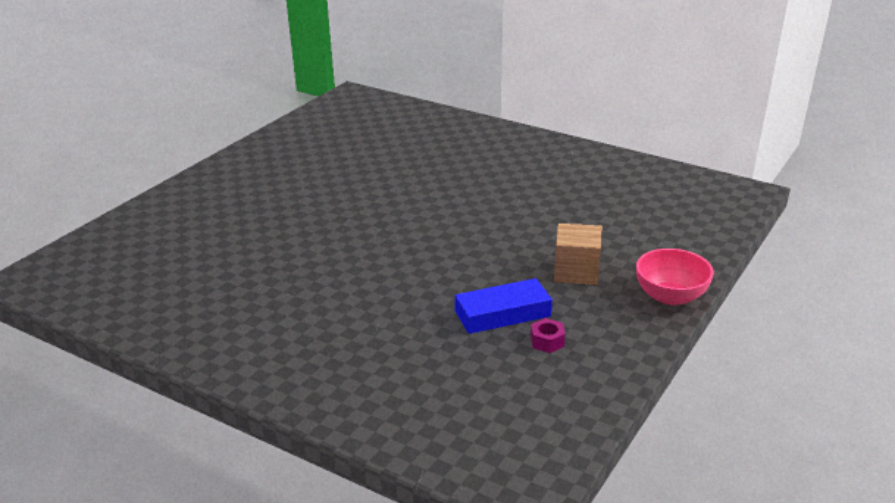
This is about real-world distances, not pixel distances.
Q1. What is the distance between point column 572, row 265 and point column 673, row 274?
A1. around 4.5 inches

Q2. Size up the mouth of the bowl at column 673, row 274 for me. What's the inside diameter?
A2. around 3.0 inches

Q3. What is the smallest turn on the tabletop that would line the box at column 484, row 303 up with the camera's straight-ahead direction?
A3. around 72°

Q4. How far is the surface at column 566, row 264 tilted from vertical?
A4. around 0°

